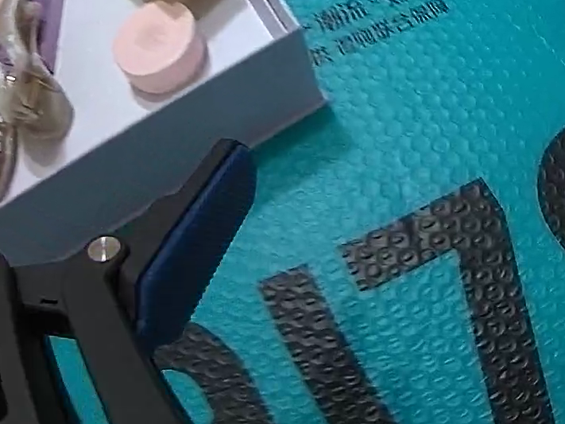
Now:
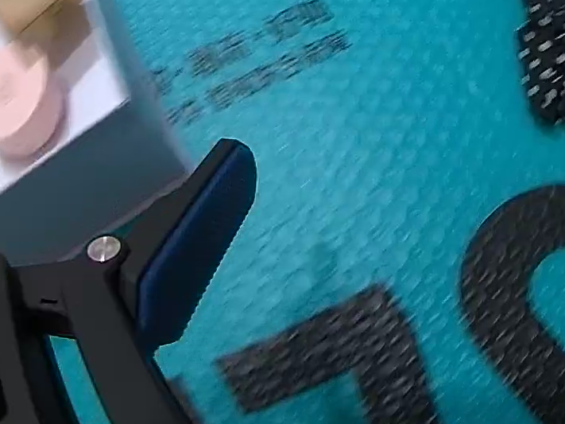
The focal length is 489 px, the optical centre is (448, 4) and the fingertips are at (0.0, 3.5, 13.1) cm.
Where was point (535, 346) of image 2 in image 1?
out of view
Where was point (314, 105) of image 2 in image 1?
[423, 51]
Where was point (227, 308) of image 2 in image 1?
[352, 203]
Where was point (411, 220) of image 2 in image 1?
[500, 133]
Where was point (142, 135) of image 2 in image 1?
[287, 70]
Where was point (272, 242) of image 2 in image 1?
[391, 150]
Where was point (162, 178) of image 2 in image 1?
[303, 105]
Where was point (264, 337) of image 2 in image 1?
[384, 224]
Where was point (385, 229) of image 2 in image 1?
[480, 139]
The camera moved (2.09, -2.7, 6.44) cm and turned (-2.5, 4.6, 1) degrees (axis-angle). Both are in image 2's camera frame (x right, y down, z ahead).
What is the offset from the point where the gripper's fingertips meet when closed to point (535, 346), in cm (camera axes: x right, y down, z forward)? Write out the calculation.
Match in image 1: out of view, so can't triangulate
Depth ≈ 13.7 cm
Right of the camera ≈ 3.0 cm
Down from the camera ≈ 11.8 cm
Offset = (right, down, depth) - fingertips = (3.0, 11.8, 13.7) - (0.0, 3.5, 13.1) = (3.0, 8.3, 0.6) cm
Between the fingers? no
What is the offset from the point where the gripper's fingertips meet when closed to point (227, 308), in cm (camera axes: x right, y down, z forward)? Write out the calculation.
Match in image 1: (352, 203)
Lens distortion: too large to triangulate
Depth ≈ 13.3 cm
Right of the camera ≈ -7.7 cm
Down from the camera ≈ 10.6 cm
Offset = (right, down, depth) - fingertips = (-7.7, 10.6, 13.3) - (0.0, 3.5, 13.1) = (-7.7, 7.1, 0.2) cm
Between the fingers? no
